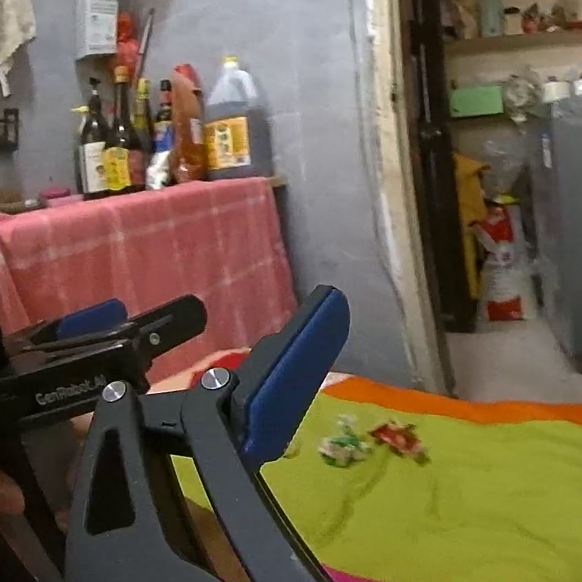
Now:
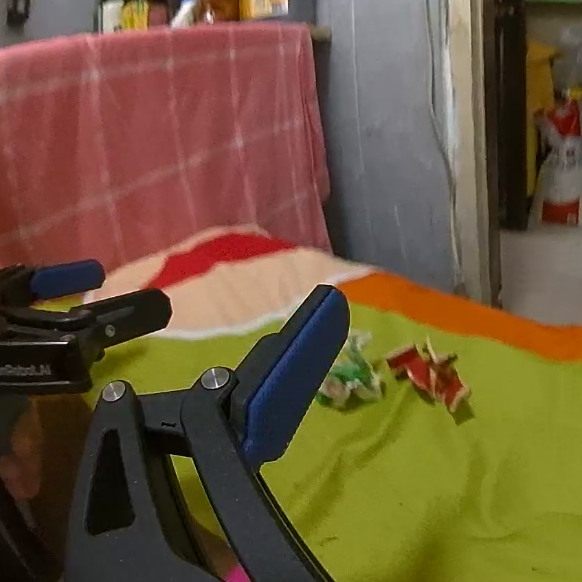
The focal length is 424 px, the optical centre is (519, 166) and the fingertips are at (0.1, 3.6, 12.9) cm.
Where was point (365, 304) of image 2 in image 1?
[346, 399]
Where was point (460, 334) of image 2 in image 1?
[416, 414]
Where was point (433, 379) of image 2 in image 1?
[401, 441]
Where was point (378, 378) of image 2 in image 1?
[366, 445]
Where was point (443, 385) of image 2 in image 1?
[407, 443]
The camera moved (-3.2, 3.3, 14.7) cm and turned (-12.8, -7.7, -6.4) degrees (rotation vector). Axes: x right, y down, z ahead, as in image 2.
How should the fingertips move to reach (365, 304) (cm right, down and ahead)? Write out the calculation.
In image 1: (346, 399)
Lens distortion: too large to triangulate
Estimated depth ~ 30.8 cm
Right of the camera ~ -12.2 cm
Down from the camera ~ 11.0 cm
From the fingertips = (right, down, depth) - fingertips = (-12.2, 11.0, 30.8) - (0.1, 3.6, 12.9) = (-12.3, 7.4, 17.9) cm
Between the fingers? no
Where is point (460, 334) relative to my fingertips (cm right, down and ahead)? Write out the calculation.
In image 1: (416, 414)
Lens distortion: too large to triangulate
Estimated depth ~ 29.5 cm
Right of the camera ~ -4.4 cm
Down from the camera ~ 12.5 cm
From the fingertips = (right, down, depth) - fingertips = (-4.4, 12.5, 29.5) - (0.1, 3.6, 12.9) = (-4.5, 8.9, 16.6) cm
Between the fingers? no
